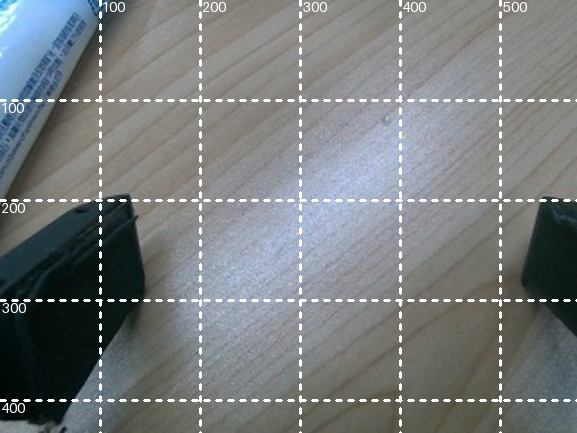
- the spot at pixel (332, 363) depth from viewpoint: 9.0 centimetres.
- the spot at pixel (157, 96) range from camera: 12.0 centimetres.
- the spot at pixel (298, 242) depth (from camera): 10.1 centimetres.
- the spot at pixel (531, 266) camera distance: 8.8 centimetres.
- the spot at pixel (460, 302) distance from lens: 9.5 centimetres.
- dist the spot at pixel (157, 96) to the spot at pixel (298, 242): 6.3 centimetres.
